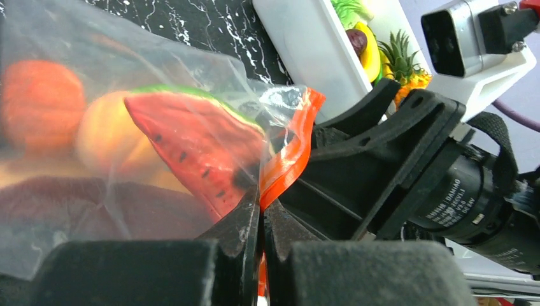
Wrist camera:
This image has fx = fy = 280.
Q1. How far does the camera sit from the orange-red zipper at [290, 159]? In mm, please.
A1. Approx. 123 millimetres

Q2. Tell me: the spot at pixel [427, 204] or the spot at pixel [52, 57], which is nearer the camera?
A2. The spot at pixel [427, 204]

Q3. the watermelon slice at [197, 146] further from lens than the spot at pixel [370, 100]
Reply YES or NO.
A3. NO

